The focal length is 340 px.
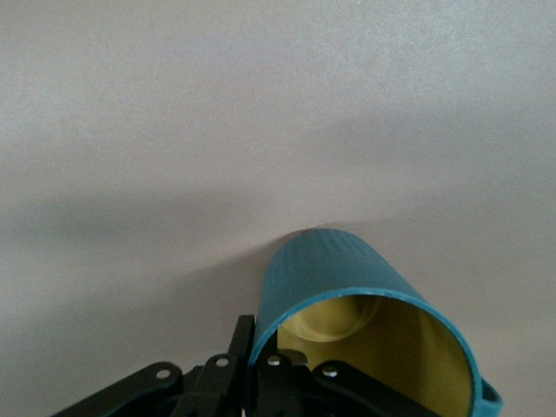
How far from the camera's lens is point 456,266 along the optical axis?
22.4cm

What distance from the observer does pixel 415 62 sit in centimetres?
19.2

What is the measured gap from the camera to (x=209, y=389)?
0.096 m

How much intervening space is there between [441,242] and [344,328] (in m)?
0.085

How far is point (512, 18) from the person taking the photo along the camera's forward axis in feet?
0.618

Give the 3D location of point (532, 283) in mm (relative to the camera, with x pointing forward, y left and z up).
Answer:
(230, -175, -51)

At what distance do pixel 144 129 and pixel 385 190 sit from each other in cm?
14.8

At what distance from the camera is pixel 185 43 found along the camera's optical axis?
18.3 cm

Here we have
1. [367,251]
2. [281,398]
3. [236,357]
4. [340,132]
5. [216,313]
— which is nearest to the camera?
[281,398]

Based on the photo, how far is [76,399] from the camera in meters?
0.233

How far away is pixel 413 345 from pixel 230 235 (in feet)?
0.388

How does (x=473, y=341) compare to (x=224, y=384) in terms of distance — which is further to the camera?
(x=473, y=341)

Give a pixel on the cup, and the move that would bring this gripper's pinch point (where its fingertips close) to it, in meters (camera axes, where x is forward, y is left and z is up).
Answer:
(348,269), offset (-0.033, -0.038, 0.036)

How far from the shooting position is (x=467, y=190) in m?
0.212

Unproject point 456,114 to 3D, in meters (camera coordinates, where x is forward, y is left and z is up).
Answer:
(0.200, -0.106, 0.057)

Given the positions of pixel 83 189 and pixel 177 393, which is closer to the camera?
pixel 177 393

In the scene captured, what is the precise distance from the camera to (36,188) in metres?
0.195

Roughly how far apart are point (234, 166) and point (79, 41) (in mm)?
104
